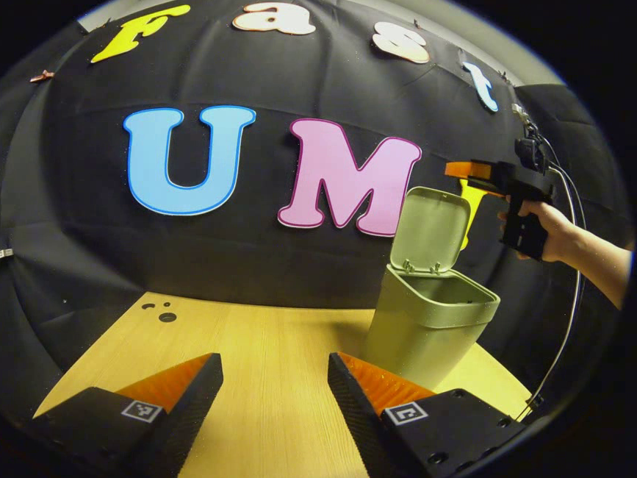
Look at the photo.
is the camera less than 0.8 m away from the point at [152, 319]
Yes

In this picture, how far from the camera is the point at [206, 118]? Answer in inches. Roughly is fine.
About 16 in

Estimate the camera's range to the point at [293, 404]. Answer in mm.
About 330 mm

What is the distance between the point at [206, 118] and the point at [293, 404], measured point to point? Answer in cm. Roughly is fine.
About 68 cm

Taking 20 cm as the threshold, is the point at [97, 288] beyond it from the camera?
Yes

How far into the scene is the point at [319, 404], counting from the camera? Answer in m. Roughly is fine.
About 0.34 m

